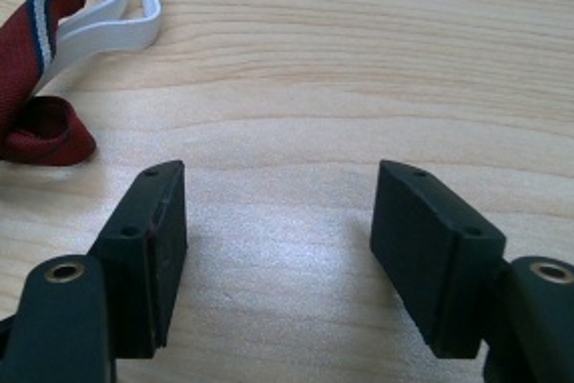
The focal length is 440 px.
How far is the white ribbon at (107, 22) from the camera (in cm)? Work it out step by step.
True span: about 2.4 cm
Edge pixels: (77, 12), (153, 39)
Apparent span = sqrt((153 - 77)^2 + (39 - 12)^2) = 81 px
Distance from the camera = focal length * true span / apparent span = 440 * 2.4 / 81 = 13.0 cm
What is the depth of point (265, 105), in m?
0.13
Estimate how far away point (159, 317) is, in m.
0.07
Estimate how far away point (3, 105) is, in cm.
10.4
